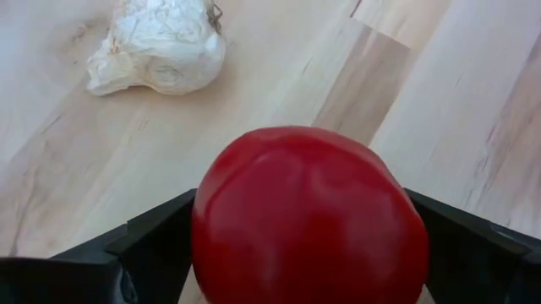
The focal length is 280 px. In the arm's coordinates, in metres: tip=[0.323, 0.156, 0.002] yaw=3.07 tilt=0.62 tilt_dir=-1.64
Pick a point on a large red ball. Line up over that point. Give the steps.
Large red ball: pixel (308, 232)
Where the gripper would land: (298, 202)
Offset right in the picture ≈ -0.001 m
Offset up in the picture ≈ -0.012 m
Picture right, in the arm's axes = (cos(yaw), sin(yaw)) = (cos(3.07), sin(3.07)) = (-0.997, 0.072)
Picture up, in the arm's axes = (-sin(yaw), cos(yaw)) = (-0.072, -0.997)
Move = offset right × picture right + offset up × picture up = -0.001 × (-0.997, 0.072) + (-0.012) × (-0.072, -0.997) = (0.002, 0.012) m
New position = tip + move = (0.323, 0.156) + (0.002, 0.012) = (0.325, 0.168) m
Distance to move = √(0.002² + 0.012²) = 0.012 m
Lined up to begin with (within 0.02 m)? 0.012 < 0.02, so yes
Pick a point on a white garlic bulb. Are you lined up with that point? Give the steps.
White garlic bulb: pixel (161, 53)
Where the gripper would land: (298, 202)
Offset right in the picture ≈ -0.052 m
Offset up in the picture ≈ 0.051 m
Picture right, in the arm's axes = (cos(yaw), sin(yaw)) = (cos(3.07), sin(3.07)) = (-0.997, 0.072)
Picture up, in the arm's axes = (-sin(yaw), cos(yaw)) = (-0.072, -0.997)
Move = offset right × picture right + offset up × picture up = -0.052 × (-0.997, 0.072) + 0.051 × (-0.072, -0.997) = (0.048, -0.055) m
New position = tip + move = (0.323, 0.156) + (0.048, -0.055) = (0.371, 0.101) m
Distance to move = √(0.048² + (-0.055)²) = 0.073 m
Lined up (within 0.02 m)? 0.073 ≥ 0.02, so no
